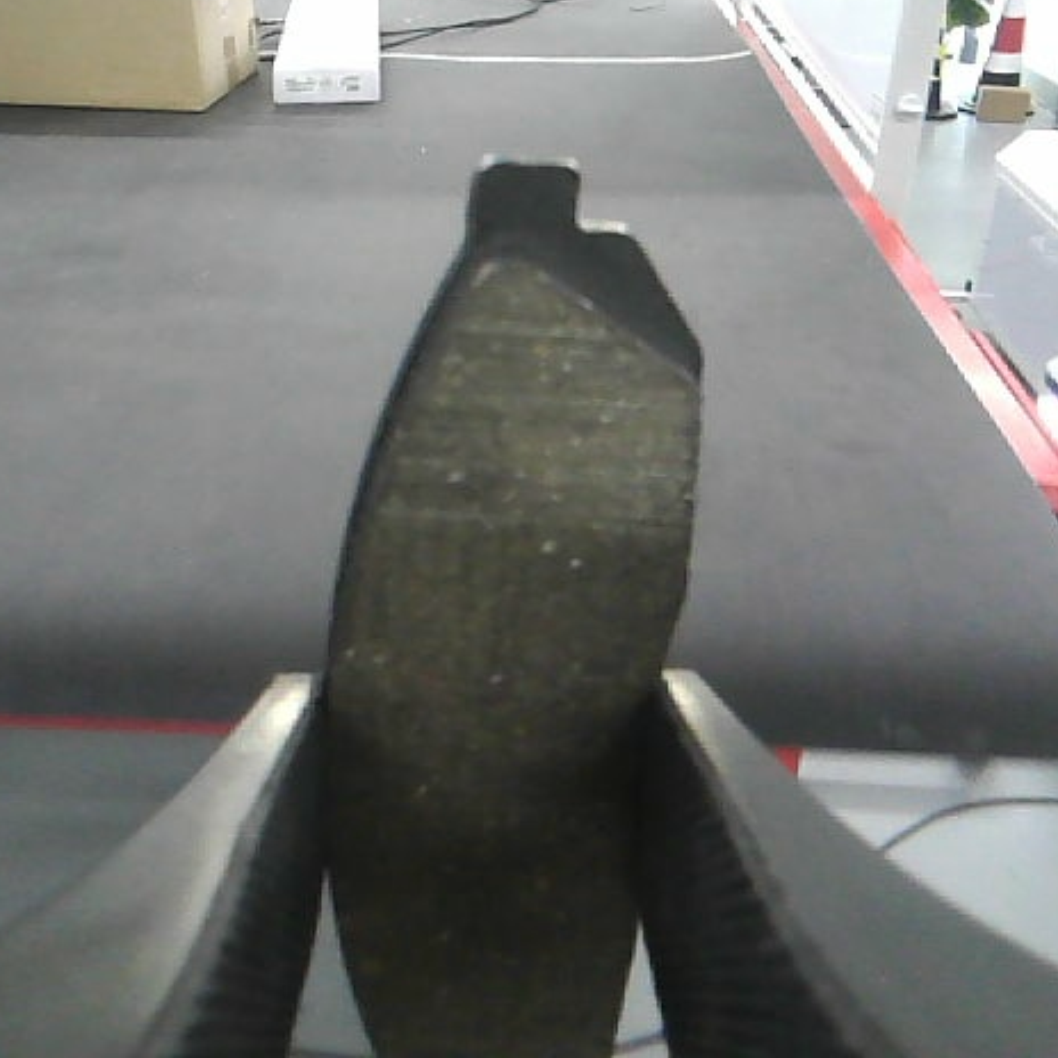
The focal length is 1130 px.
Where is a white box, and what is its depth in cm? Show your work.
Location: (329, 55)
Opposite edges: (279, 46), (379, 46)
Apparent span = 379 - 279 = 100 px
Physical span ≈ 13.6 cm
Distance from the camera = focal length · physical span / apparent span = 1130 · 13.6 / 100 = 153.7 cm
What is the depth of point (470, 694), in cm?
11.4
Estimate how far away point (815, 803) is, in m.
0.097
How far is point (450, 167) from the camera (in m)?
1.247
